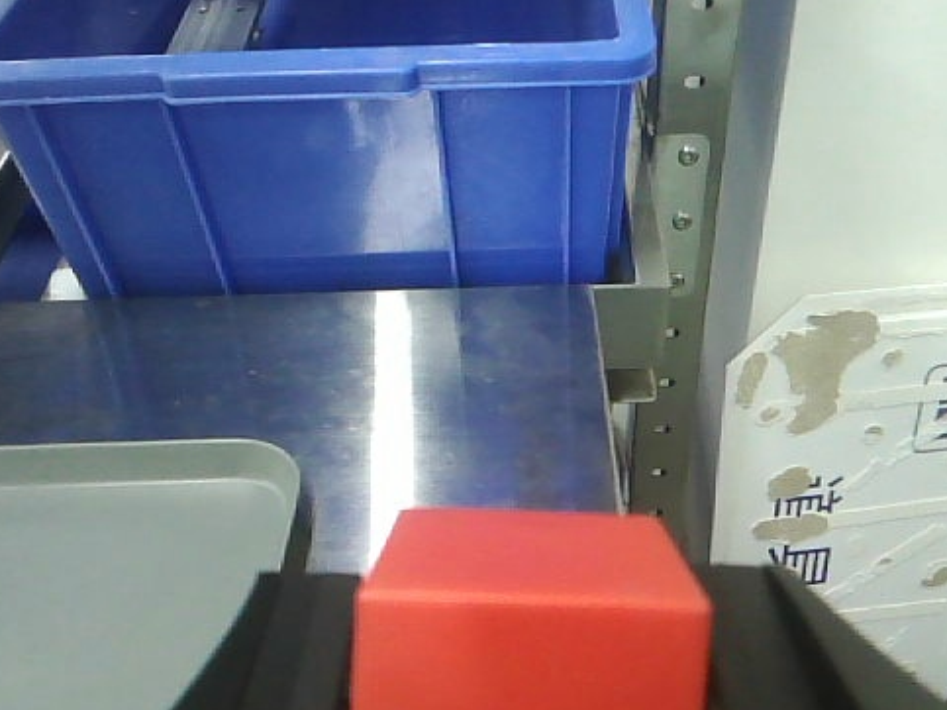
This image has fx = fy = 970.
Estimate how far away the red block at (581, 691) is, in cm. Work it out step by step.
True size ≈ 3.2 cm
Edges: (351, 691), (708, 691)
Size in pixels = 708 - 351 = 357 px
Depth = focal length · true size / size in pixels = 970 · 3.2 / 357 = 8.7 cm
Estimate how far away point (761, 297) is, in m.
0.835
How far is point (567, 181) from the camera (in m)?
0.522
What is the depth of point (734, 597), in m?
0.105
